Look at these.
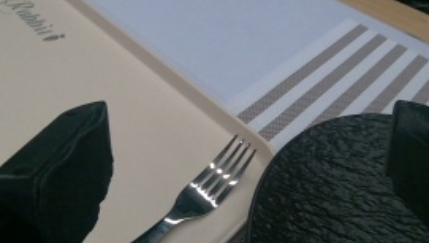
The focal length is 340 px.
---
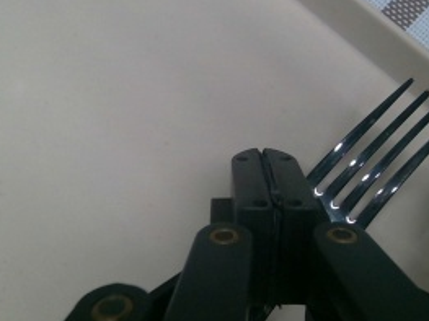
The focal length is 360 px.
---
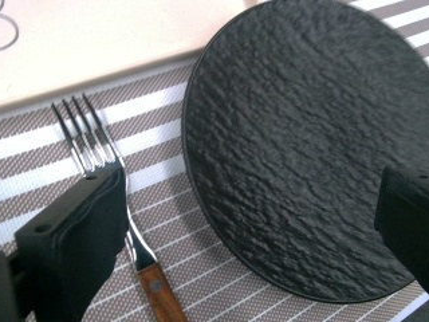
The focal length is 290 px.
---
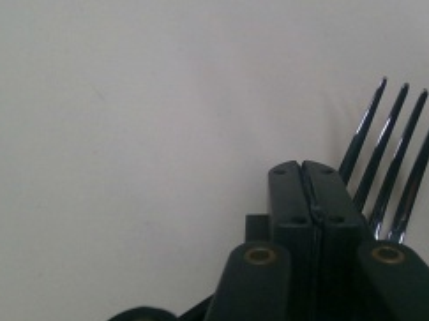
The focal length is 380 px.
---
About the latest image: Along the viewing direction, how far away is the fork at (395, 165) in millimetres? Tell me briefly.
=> Estimated at 109 mm.
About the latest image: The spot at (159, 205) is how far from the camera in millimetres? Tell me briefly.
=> 119 mm from the camera.
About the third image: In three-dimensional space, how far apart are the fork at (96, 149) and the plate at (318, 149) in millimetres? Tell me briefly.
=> My estimate is 147 mm.
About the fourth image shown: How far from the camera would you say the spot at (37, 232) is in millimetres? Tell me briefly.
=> It's about 123 mm away.
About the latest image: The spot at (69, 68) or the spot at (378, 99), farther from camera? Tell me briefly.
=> The spot at (69, 68) is the more distant one.
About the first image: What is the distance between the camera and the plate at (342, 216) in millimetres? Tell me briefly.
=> Its depth is about 213 mm.
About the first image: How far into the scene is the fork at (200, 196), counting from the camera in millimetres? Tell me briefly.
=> The camera is 224 mm from the fork at (200, 196).
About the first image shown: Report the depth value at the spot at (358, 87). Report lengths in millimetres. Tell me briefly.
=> It's about 304 mm away.
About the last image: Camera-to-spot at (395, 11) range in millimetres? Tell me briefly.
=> That's 123 mm.
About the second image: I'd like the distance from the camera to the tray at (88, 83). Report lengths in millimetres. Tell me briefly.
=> 122 mm.
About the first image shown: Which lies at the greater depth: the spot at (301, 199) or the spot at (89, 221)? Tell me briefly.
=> The spot at (301, 199) is deeper.
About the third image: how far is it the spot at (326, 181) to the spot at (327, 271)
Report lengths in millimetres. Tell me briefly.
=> Estimated: 59 mm.
